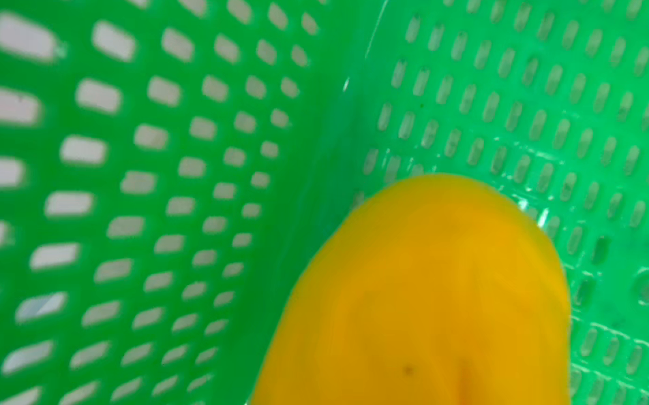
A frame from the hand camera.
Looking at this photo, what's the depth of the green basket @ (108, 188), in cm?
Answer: Around 7.6 cm.
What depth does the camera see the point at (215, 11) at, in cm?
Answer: Around 8.2 cm.
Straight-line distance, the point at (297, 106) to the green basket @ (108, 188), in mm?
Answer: Around 51 mm.
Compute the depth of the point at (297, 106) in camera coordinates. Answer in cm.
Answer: Around 11.5 cm.
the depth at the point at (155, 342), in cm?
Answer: Around 10.0 cm.
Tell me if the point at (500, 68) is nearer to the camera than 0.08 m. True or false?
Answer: False.
